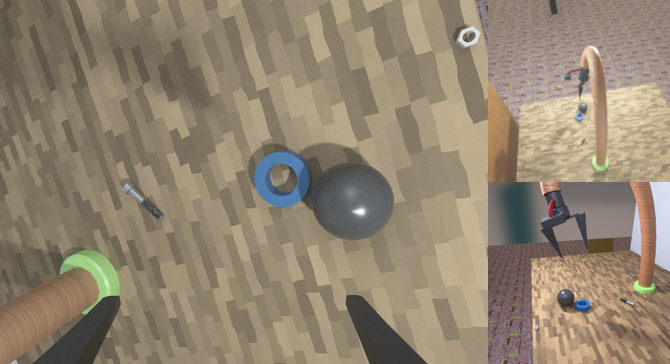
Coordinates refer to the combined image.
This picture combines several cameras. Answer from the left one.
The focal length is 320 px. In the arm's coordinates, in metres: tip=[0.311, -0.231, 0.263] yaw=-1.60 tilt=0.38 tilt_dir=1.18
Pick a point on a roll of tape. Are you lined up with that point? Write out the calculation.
Roll of tape: pixel (271, 189)
Spot straight below the gripper: (314, 190)
Error right in the picture: about -0.040 m
Error up in the picture: about 0.000 m
Picture right, in the arm's axes = (cos(yaw), sin(yaw)) = (cos(-1.60), sin(-1.60)) = (-0.029, -1.000)
Picture up, in the arm's axes = (-sin(yaw), cos(yaw)) = (1.000, -0.029)
Move = error right * picture right + error up * picture up = -0.040 * (-0.029, -1.000) + 0.000 * (1.000, -0.029) = (0.001, 0.040) m
New position = tip + move = (0.311, -0.231) + (0.001, 0.040) = (0.312, -0.191) m
Distance to move = sqrt(0.001^2 + 0.040^2) = 0.040 m
Lined up (within 0.02 m)? 0.040 >= 0.02, so no
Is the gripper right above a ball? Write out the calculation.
Ball: pixel (352, 201)
Spot straight below the gripper: (314, 190)
Error right in the picture: about 0.038 m
Error up in the picture: about 0.008 m, ignoring height (the point only appears below the landing spot because of the viewpoint)
Picture right, in the arm's axes = (cos(yaw), sin(yaw)) = (cos(-1.60), sin(-1.60)) = (-0.029, -1.000)
Picture up, in the arm's axes = (-sin(yaw), cos(yaw)) = (1.000, -0.029)
Move = error right * picture right + error up * picture up = 0.038 * (-0.029, -1.000) + 0.008 * (1.000, -0.029) = (0.007, -0.038) m
New position = tip + move = (0.311, -0.231) + (0.007, -0.038) = (0.318, -0.269) m
Distance to move = sqrt(0.007^2 + (-0.038)^2) = 0.039 m
Lined up (within 0.02 m)? 0.039 >= 0.02, so no
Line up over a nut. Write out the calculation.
Nut: pixel (471, 31)
Spot straight below the gripper: (314, 190)
Error right in the picture: about 0.114 m
Error up in the picture: about 0.135 m
Picture right, in the arm's axes = (cos(yaw), sin(yaw)) = (cos(-1.60), sin(-1.60)) = (-0.029, -1.000)
Picture up, in the arm's axes = (-sin(yaw), cos(yaw)) = (1.000, -0.029)
Move = error right * picture right + error up * picture up = 0.114 * (-0.029, -1.000) + 0.135 * (1.000, -0.029) = (0.132, -0.118) m
New position = tip + move = (0.311, -0.231) + (0.132, -0.118) = (0.443, -0.349) m
Distance to move = sqrt(0.132^2 + (-0.118)^2) = 0.177 m
Lined up before the move (within 0.02 m)? 0.177 >= 0.02, so no
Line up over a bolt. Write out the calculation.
Bolt: pixel (142, 200)
Spot straight below the gripper: (314, 190)
Error right in the picture: about -0.199 m
Error up in the picture: about -0.026 m
Picture right, in the arm's axes = (cos(yaw), sin(yaw)) = (cos(-1.60), sin(-1.60)) = (-0.029, -1.000)
Picture up, in the arm's axes = (-sin(yaw), cos(yaw)) = (1.000, -0.029)
Move = error right * picture right + error up * picture up = -0.199 * (-0.029, -1.000) + (-0.026) * (1.000, -0.029) = (-0.020, 0.200) m
New position = tip + move = (0.311, -0.231) + (-0.020, 0.200) = (0.291, -0.031) m
Distance to move = sqrt((-0.020)^2 + 0.200^2) = 0.201 m
Lined up before the move (within 0.02 m)? 0.201 >= 0.02, so no
